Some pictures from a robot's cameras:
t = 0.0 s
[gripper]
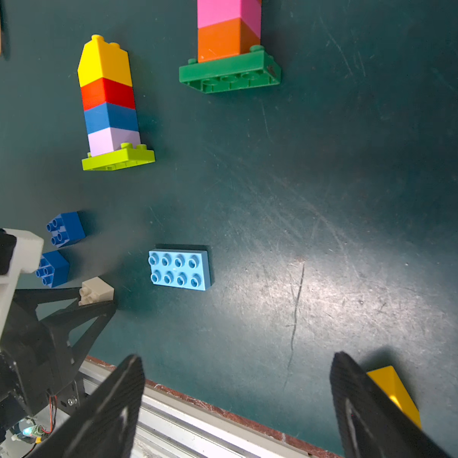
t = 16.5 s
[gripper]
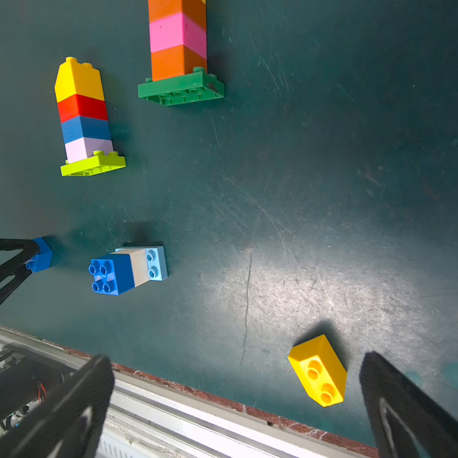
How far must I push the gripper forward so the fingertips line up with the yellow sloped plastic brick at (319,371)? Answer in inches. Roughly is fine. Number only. 2
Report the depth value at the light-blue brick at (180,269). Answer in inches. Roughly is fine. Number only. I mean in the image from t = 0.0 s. 9
